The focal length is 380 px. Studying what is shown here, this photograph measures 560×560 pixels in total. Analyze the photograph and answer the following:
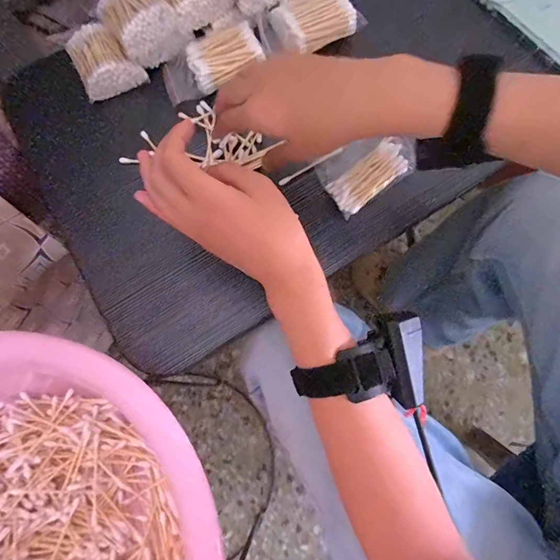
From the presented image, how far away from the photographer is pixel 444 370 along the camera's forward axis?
2.678 ft

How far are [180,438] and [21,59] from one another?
1262 millimetres

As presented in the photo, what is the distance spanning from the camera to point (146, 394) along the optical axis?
0.890ft

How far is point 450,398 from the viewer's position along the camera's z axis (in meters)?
0.804

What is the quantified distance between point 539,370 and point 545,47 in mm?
322

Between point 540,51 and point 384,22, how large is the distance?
164mm

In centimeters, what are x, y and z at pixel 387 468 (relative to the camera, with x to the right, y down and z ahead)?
(7.7, 13.5, 27.5)

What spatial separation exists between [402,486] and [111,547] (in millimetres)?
250

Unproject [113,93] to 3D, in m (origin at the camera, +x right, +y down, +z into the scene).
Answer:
(-0.171, -0.192, 0.383)

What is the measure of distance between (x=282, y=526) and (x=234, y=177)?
0.718 m

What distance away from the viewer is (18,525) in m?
0.319

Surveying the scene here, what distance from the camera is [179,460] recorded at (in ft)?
0.845

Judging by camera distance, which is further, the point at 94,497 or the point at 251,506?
the point at 251,506

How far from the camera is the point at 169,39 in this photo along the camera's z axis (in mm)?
375

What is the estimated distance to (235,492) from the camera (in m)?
0.744

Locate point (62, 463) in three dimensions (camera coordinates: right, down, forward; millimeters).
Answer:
(-196, 165, 343)

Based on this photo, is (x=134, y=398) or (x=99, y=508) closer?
(x=134, y=398)

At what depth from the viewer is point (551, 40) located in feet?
1.219

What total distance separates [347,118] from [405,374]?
0.617 ft

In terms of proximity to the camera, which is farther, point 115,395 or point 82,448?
point 82,448

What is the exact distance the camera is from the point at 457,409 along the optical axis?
2.608ft

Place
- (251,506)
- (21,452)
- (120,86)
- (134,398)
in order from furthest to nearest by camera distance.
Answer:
(251,506)
(120,86)
(21,452)
(134,398)

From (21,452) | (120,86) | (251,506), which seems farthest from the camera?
(251,506)
